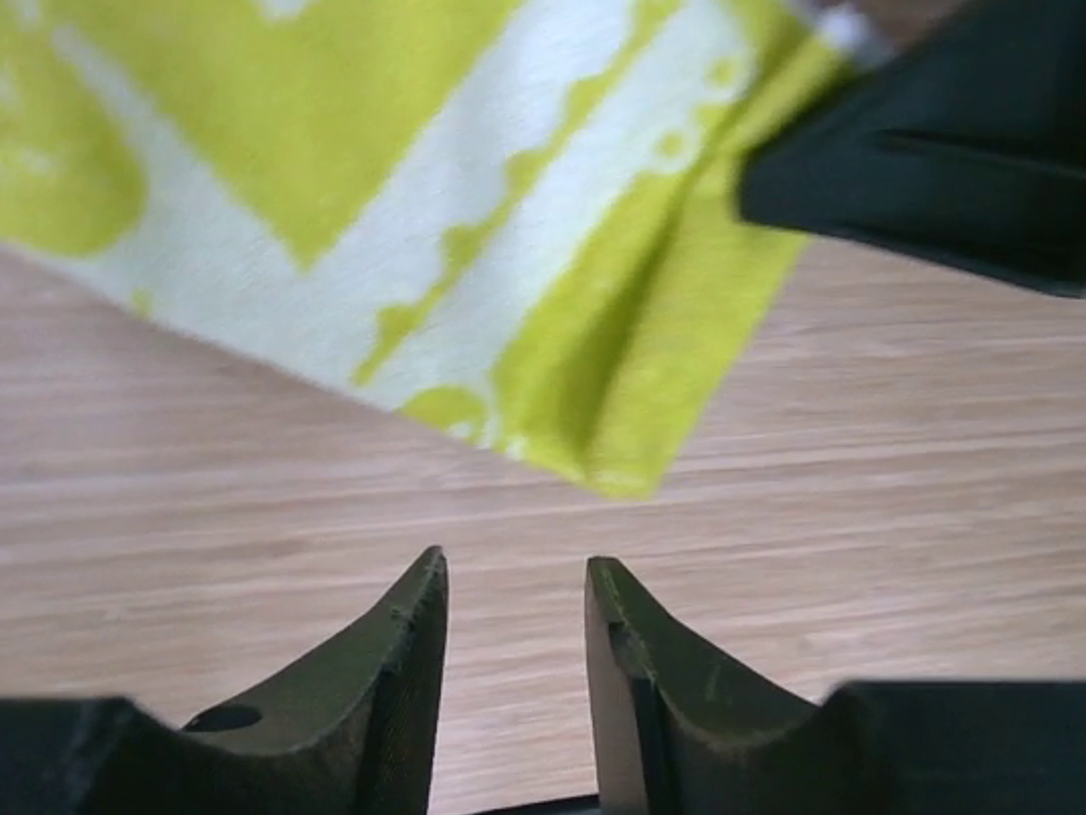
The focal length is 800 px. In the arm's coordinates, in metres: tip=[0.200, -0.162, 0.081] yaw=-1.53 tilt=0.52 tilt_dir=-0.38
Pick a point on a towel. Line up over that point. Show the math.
Towel: pixel (441, 201)
Going straight down, the gripper lands at: (466, 444)
Error right in the picture ~ -0.005 m
Error up in the picture ~ 0.061 m
Picture right, in the arm's axes = (cos(yaw), sin(yaw)) = (cos(-1.53), sin(-1.53)) = (0.041, -0.999)
Picture up, in the arm's axes = (-sin(yaw), cos(yaw)) = (0.999, 0.041)
Move = error right * picture right + error up * picture up = -0.005 * (0.041, -0.999) + 0.061 * (0.999, 0.041) = (0.061, 0.007) m
Target = tip + move = (0.200, -0.162) + (0.061, 0.007) = (0.261, -0.155) m
Length of the move = sqrt(0.061**2 + 0.007**2) = 0.061 m
Lined up before the move (within 0.02 m)? 0.061 >= 0.02, so no
